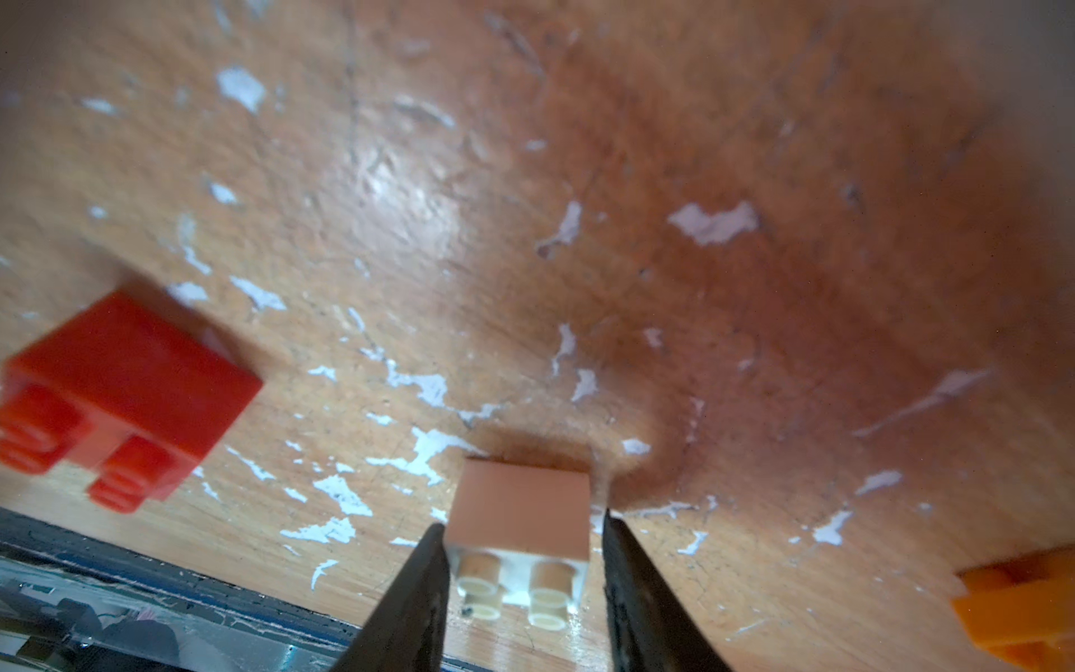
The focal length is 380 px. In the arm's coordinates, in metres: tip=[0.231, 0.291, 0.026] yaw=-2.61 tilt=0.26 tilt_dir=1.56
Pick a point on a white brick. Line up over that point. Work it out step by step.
White brick: pixel (519, 505)
Spot straight below the gripper: (528, 541)
Offset right in the picture ≈ -0.002 m
Offset up in the picture ≈ 0.016 m
Picture right, in the arm's axes = (cos(yaw), sin(yaw)) = (cos(-2.61), sin(-2.61)) = (-0.862, -0.507)
Picture up, in the arm's axes = (-sin(yaw), cos(yaw)) = (0.507, -0.862)
Move = offset right · picture right + offset up · picture up = -0.002 · (-0.862, -0.507) + 0.016 · (0.507, -0.862) = (0.010, -0.013) m
Target = tip + move = (0.231, 0.291) + (0.010, -0.013) = (0.241, 0.278) m
Length of the move = √(0.010² + (-0.013)²) = 0.016 m
Lined up to begin with (within 0.02 m)? 0.016 < 0.02, so yes
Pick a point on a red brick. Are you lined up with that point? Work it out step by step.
Red brick: pixel (127, 385)
Spot straight below the gripper: (528, 541)
Offset right in the picture ≈ -0.076 m
Offset up in the picture ≈ 0.047 m
Picture right, in the arm's axes = (cos(yaw), sin(yaw)) = (cos(-2.61), sin(-2.61)) = (-0.862, -0.507)
Picture up, in the arm's axes = (-sin(yaw), cos(yaw)) = (0.507, -0.862)
Move = offset right · picture right + offset up · picture up = -0.076 · (-0.862, -0.507) + 0.047 · (0.507, -0.862) = (0.089, -0.002) m
Target = tip + move = (0.231, 0.291) + (0.089, -0.002) = (0.320, 0.289) m
Length of the move = √(0.089² + (-0.002)²) = 0.089 m
Lined up (within 0.02 m)? 0.089 ≥ 0.02, so no
